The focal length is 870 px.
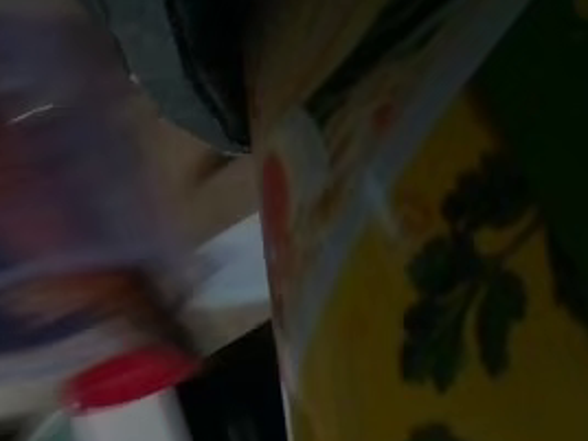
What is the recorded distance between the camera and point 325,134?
0.213ft

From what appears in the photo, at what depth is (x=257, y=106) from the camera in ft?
0.252

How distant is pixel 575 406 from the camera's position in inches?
2.07

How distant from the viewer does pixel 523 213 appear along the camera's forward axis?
5.9 cm

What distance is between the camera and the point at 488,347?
58 millimetres
